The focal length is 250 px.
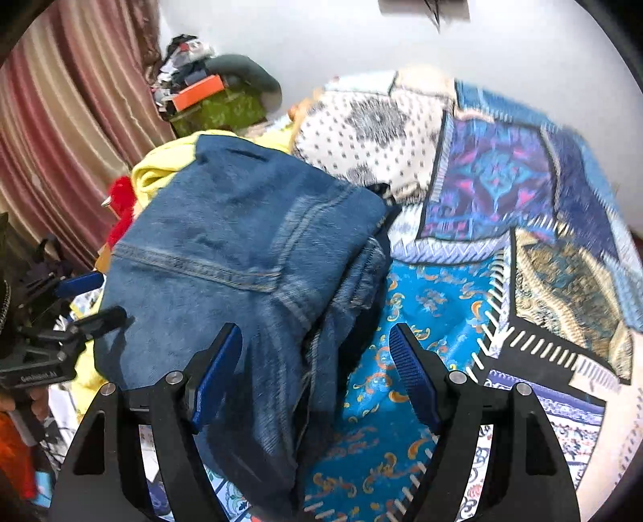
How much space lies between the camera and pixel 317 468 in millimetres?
105

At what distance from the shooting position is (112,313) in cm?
12.4

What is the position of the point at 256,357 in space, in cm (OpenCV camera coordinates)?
(-2.8, 4.5, 11.2)

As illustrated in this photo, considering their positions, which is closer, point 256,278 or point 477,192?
point 256,278

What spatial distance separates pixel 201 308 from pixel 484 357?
17.2cm

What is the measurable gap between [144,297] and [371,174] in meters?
0.32

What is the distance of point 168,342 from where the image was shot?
12.3 cm

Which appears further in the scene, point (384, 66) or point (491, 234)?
point (384, 66)

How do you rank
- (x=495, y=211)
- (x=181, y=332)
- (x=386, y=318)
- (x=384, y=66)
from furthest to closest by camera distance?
(x=384, y=66) > (x=495, y=211) > (x=386, y=318) > (x=181, y=332)

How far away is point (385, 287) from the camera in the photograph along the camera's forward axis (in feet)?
0.66

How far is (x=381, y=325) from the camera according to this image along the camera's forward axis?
173 millimetres

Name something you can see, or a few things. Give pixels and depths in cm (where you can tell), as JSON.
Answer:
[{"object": "jeans", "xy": [241, 249], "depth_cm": 15.2}, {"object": "cluttered green box", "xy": [213, 105], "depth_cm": 103.8}, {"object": "patchwork bedspread", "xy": [502, 225], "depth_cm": 19.2}, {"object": "striped curtain", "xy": [60, 133]}]

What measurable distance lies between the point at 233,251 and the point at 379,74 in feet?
1.59

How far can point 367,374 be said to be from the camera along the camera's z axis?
0.472ft

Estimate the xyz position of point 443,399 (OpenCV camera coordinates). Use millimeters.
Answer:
(41, 42, 62)

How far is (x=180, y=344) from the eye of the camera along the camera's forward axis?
0.12 m

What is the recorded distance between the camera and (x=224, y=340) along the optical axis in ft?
0.30

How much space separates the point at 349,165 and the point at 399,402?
0.33m
